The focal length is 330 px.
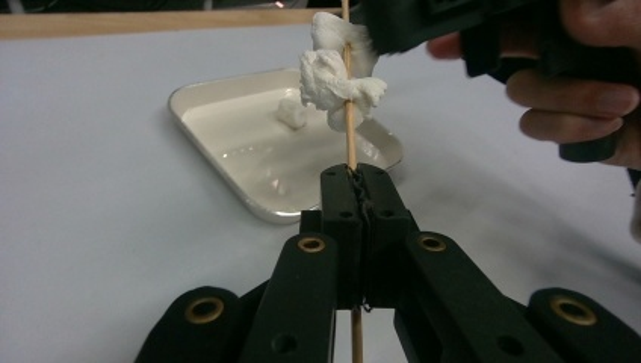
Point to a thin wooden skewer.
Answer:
(349, 142)

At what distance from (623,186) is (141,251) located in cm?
48.4

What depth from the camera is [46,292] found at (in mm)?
152

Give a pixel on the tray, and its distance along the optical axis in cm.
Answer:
(227, 85), 28.4 cm

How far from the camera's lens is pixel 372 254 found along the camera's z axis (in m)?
0.081

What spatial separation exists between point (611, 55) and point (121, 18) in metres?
0.467

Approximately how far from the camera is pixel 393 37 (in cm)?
11.6

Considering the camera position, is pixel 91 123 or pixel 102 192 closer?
pixel 102 192

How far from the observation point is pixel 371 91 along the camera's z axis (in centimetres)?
14.6

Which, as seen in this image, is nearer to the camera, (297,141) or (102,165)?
(102,165)

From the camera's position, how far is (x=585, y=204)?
1.060 ft

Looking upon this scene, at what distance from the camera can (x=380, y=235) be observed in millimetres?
80

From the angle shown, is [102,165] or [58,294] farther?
[102,165]

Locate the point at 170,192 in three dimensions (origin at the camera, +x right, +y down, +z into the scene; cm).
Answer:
(-9.6, 0.7, 20.9)

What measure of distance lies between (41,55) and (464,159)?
0.391m

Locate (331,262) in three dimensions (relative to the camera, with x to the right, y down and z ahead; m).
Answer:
(0.002, 0.017, 0.068)

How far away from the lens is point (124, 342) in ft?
0.478

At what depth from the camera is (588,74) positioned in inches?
6.28

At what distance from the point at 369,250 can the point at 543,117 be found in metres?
0.157
